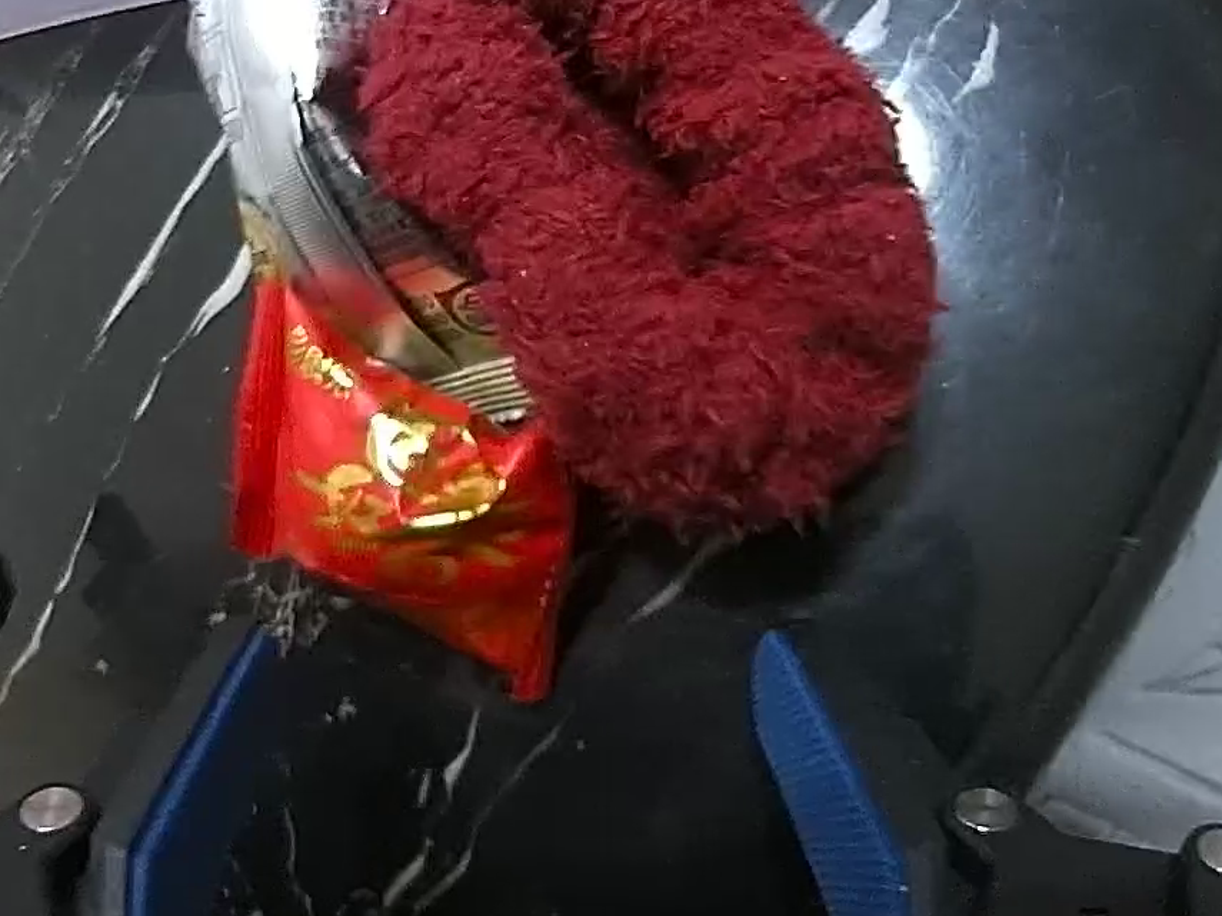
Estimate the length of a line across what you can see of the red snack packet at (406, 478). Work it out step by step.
Actual span ≈ 3.4 cm
Edge pixels: (348, 589), (450, 397)
Apparent span = √((450 - 348)² + (589 - 397)²) = 217 px
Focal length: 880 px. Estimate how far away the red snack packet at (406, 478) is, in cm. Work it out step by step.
Distance from the camera = focal length · actual span / apparent span = 880 · 3.4 / 217 = 13.8 cm
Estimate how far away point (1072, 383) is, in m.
0.125
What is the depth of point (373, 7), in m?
0.133
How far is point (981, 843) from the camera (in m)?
0.066
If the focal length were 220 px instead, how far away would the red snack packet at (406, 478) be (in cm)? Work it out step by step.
Distance from the camera = focal length · actual span / apparent span = 220 · 3.4 / 217 = 3.4 cm
